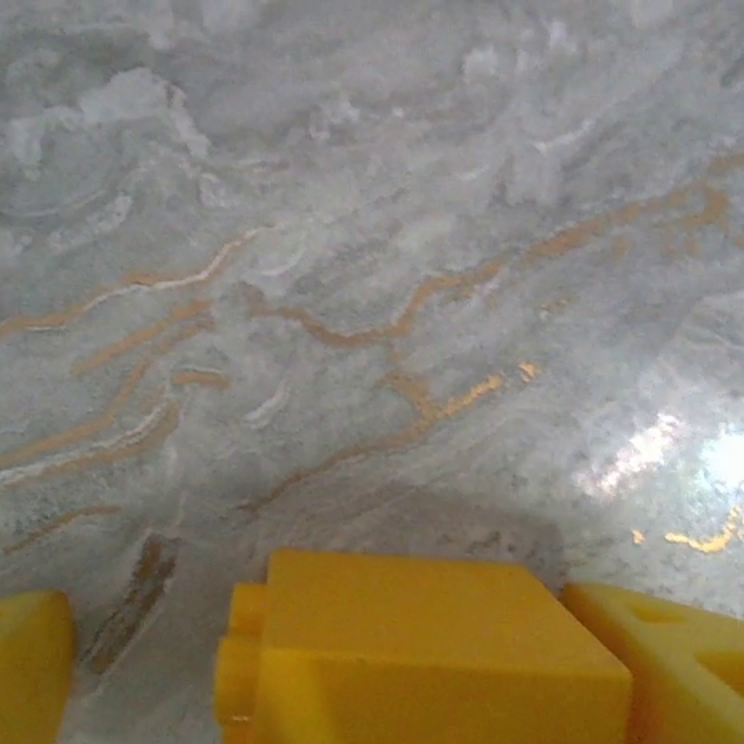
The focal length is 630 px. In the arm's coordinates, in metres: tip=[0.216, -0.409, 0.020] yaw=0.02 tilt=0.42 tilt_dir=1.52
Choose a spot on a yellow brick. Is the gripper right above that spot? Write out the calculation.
Yellow brick: pixel (423, 656)
Spot straight below the gripper: (311, 621)
Gap right in the picture ≈ 0.010 m
Gap up in the picture ≈ 0.008 m (measured parallel to the ground, though from here the point appears below the landing spot)
Picture right, in the arm's axes = (cos(yaw), sin(yaw)) = (cos(0.02), sin(0.02)) = (1.000, 0.020)
Picture up, in the arm's axes = (-sin(yaw), cos(yaw)) = (-0.020, 1.000)
Move = gap right * picture right + gap up * picture up = 0.010 * (1.000, 0.020) + 0.008 * (-0.020, 1.000) = (0.010, 0.008) m
New position = tip + move = (0.216, -0.409) + (0.010, 0.008) = (0.226, -0.401) m
Length of the move = sqrt(0.010^2 + 0.008^2) = 0.013 m
Lined up (within 0.02 m)? 0.013 < 0.02, so yes
